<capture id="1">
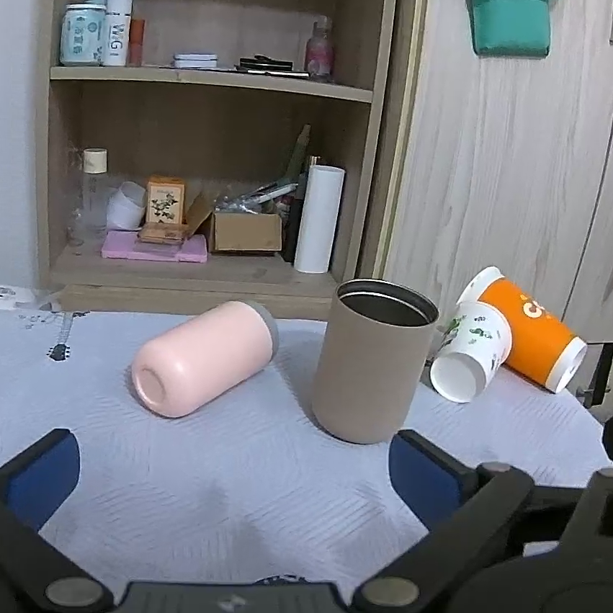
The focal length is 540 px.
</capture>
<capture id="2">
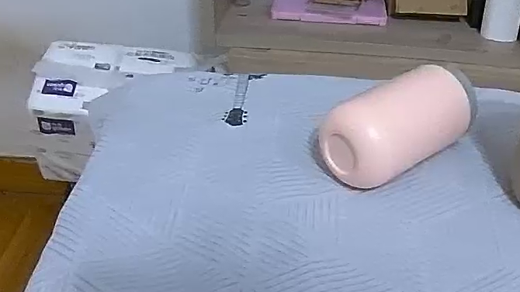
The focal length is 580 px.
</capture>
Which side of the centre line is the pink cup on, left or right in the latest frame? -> right
